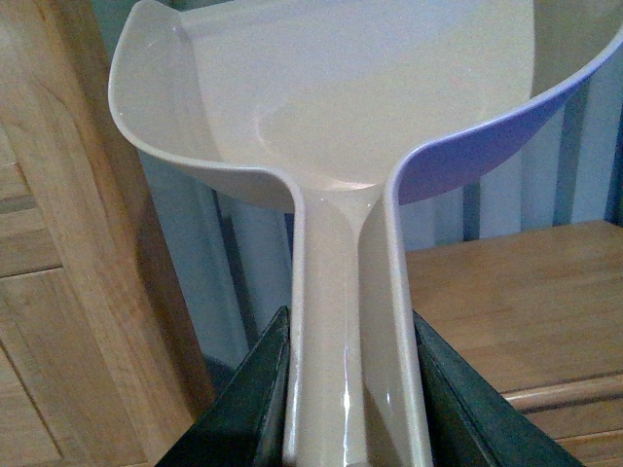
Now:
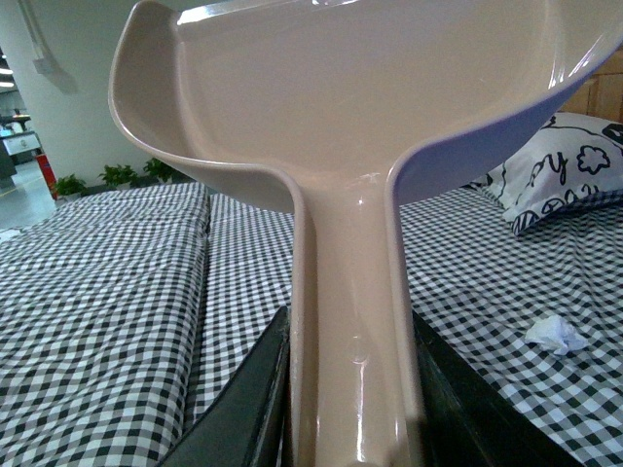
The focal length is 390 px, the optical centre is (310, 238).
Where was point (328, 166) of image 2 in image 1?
[328, 174]
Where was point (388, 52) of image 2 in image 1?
[385, 63]
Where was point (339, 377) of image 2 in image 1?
[337, 371]
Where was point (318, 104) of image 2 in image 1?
[318, 114]
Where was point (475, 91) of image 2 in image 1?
[469, 101]
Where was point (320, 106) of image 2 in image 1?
[320, 116]
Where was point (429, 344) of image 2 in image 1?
on the gripper
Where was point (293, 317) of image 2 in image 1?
moved
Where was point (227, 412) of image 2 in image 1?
on the gripper
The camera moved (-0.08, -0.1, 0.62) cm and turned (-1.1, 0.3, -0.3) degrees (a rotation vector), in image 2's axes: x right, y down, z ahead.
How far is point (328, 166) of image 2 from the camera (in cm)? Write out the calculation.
Same point in image 1: (328, 174)
Lens distortion: small
With the camera's turn undone = (328, 174) rotated by (1.1, -0.3, 0.3) degrees = (326, 166)
Disparity in x = 326 - 328 = -2 px, too small to triangulate
Depth ≈ 17.5 cm
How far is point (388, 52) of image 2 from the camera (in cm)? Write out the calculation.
Same point in image 1: (385, 63)
Lens distortion: small
With the camera's turn undone = (385, 63) rotated by (1.1, -0.3, 0.3) degrees = (384, 55)
Disparity in x = 384 - 388 = -4 px, too small to triangulate
Depth ≈ 19.1 cm
